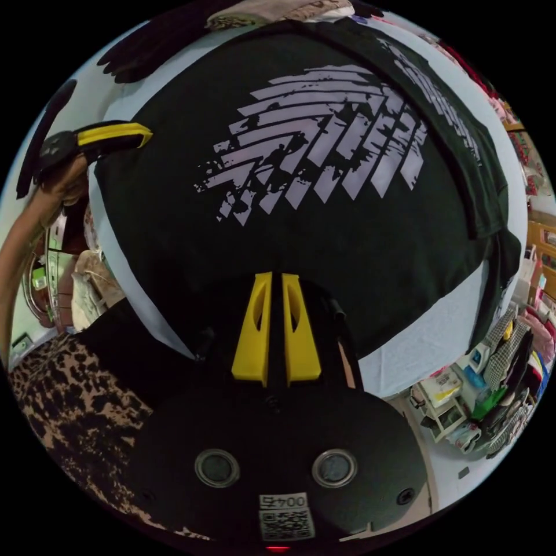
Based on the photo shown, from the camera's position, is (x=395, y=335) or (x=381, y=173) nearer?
(x=381, y=173)

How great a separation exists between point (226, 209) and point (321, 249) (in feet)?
0.414

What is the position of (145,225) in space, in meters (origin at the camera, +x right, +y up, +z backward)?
(-0.217, 0.096, -0.204)

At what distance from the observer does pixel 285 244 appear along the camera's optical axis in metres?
0.188

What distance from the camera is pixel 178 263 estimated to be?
0.214 m

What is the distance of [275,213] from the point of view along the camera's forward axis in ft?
0.586

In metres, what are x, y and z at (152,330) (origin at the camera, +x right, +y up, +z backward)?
(-0.271, -0.103, -0.280)

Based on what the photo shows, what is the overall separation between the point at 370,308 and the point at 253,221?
19.0 centimetres

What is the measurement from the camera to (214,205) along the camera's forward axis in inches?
7.25

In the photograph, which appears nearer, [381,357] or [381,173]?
[381,173]

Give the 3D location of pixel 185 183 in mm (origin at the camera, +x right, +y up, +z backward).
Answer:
(-128, 138, -179)

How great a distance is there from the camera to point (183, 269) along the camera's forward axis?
0.216 metres

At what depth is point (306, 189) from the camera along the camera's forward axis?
0.165 m

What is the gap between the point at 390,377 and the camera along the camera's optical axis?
0.778ft

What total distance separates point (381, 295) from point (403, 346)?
0.124 meters

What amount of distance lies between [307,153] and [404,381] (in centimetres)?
44.1

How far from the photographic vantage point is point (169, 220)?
0.197 m

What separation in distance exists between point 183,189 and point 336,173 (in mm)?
202

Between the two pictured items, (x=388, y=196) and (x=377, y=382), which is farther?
(x=377, y=382)

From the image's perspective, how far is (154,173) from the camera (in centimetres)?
17.7

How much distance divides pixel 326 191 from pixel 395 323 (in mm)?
206
